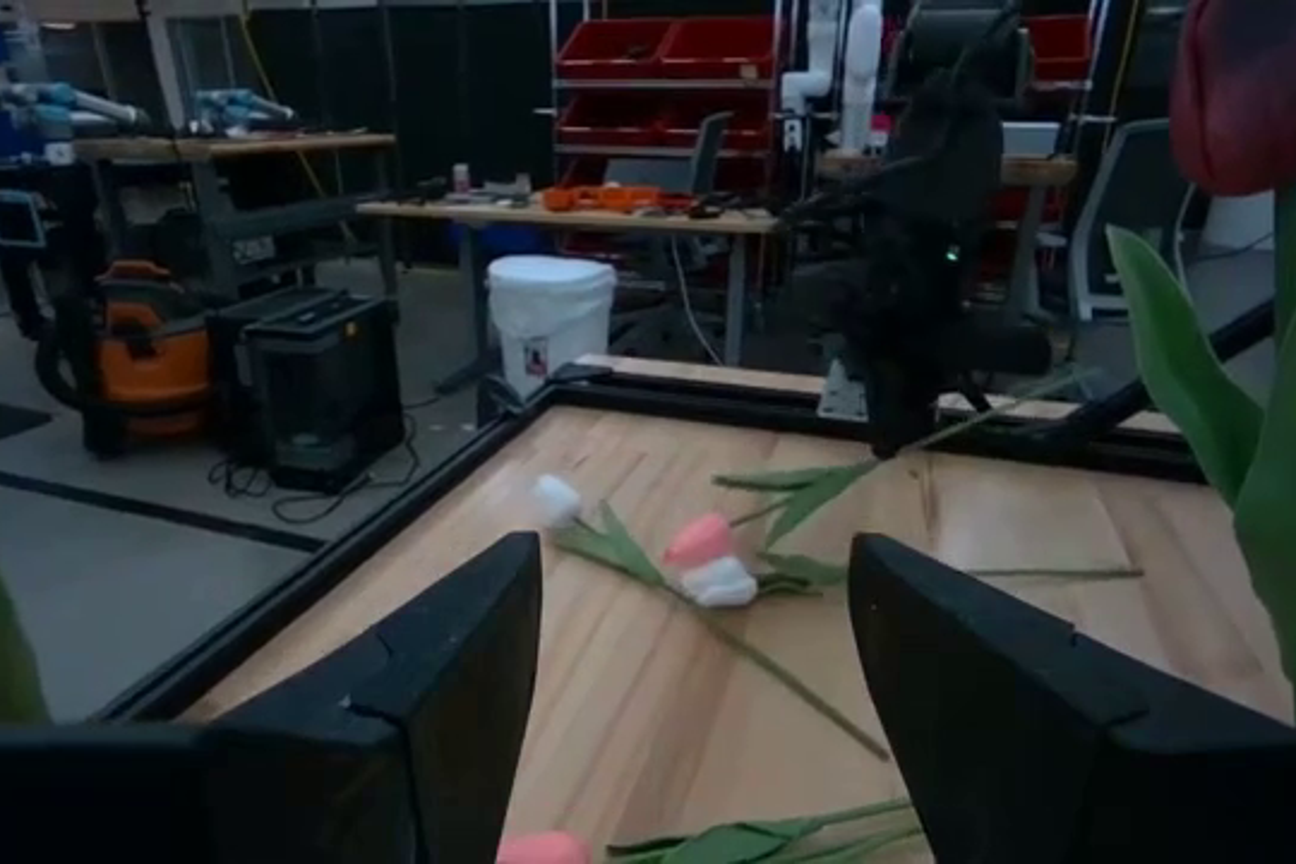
Input: Going by the picture, should the broad leaf at (1210, 406) be shifted right or left to make it more off-centre? Format: JSON
Output: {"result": "right"}
Input: Would taping a card over the right half of the image leave the green tulip stem at (1290, 193) mostly uncovered? Format: JSON
Output: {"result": "no"}
